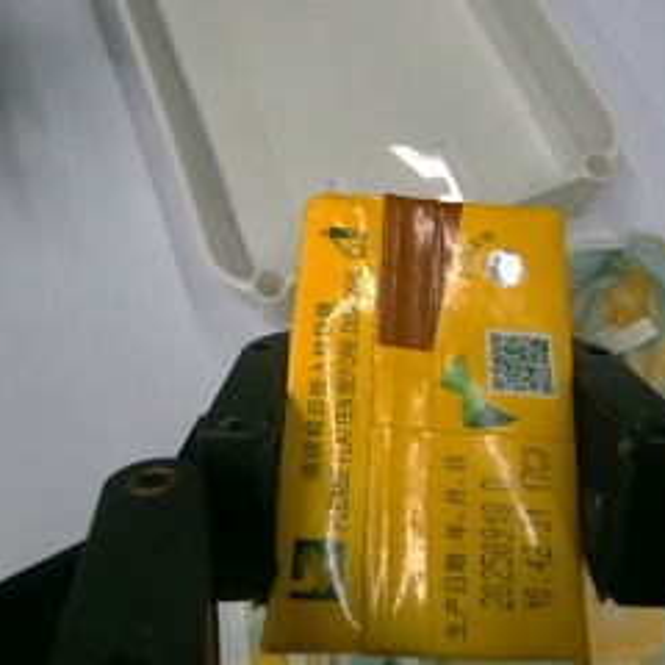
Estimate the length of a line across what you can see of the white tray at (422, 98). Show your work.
True size ≈ 20.4 cm
Edge pixels: (170, 158), (569, 42)
Size in pixels = sqrt((569 - 170)^2 + (158 - 42)^2) = 416 px
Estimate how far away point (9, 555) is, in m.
0.257
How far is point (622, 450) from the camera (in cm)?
7.1
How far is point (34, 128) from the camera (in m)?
0.325
